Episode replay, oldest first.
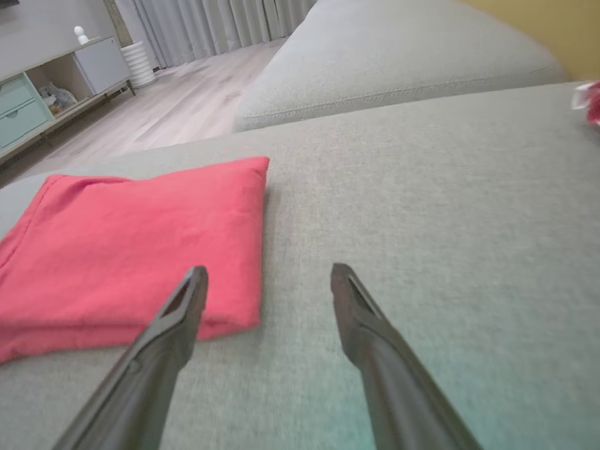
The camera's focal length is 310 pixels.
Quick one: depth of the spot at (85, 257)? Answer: 6.9 in.
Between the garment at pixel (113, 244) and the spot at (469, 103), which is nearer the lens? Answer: The garment at pixel (113, 244) is closest.
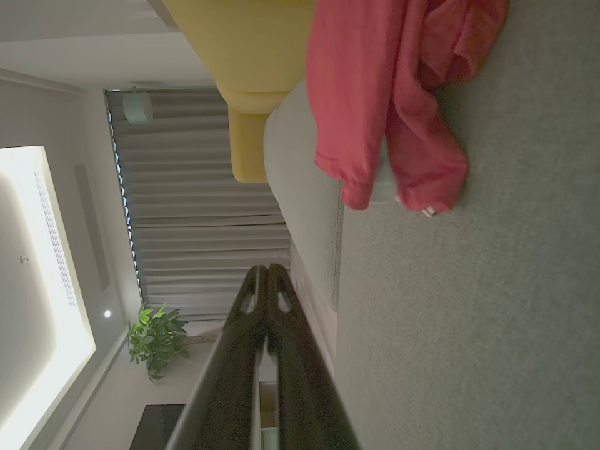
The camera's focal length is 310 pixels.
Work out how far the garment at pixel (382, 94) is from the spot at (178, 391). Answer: Around 137.1 in, point to point.
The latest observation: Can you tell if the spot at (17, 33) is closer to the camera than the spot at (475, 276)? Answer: no
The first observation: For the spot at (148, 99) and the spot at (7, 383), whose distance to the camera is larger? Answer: The spot at (148, 99) is the more distant one.
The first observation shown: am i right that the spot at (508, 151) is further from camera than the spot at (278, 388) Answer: yes
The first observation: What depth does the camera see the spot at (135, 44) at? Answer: It's about 108.4 in away.
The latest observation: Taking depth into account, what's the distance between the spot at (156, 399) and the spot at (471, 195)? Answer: It comes to 136.8 in.
